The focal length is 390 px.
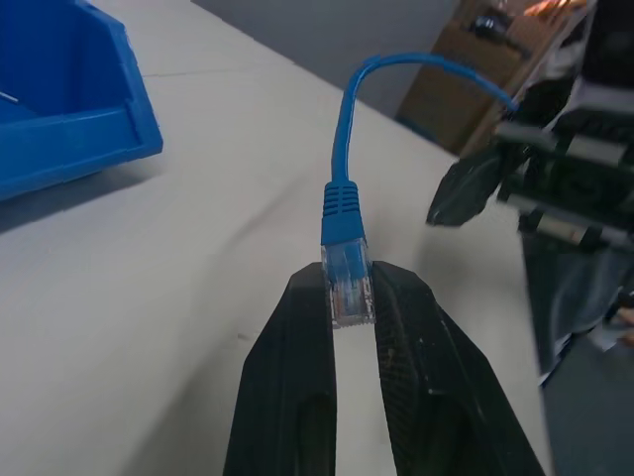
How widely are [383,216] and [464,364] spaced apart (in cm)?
26.3

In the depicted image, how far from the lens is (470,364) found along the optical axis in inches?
2.51

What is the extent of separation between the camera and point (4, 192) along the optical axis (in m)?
0.151

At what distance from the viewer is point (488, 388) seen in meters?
0.061

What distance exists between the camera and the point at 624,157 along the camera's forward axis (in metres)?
0.152

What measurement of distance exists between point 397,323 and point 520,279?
323 millimetres

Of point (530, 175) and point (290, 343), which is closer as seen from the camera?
point (290, 343)

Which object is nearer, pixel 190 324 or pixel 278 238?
pixel 190 324

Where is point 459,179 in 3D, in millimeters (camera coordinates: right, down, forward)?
(61, -26, 167)

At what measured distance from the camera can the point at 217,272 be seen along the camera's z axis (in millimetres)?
198

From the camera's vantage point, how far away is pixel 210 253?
20.6cm

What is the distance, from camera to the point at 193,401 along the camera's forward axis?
0.144m

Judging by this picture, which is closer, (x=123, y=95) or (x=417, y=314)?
(x=417, y=314)

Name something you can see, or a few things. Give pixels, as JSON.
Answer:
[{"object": "light-blue cable", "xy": [345, 138]}]

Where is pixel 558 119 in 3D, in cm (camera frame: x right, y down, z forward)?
(10.2, -5.1, 16.4)

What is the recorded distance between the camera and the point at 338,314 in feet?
0.294

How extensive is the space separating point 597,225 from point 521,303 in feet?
0.533

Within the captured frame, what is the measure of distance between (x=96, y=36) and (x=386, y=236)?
0.221 m
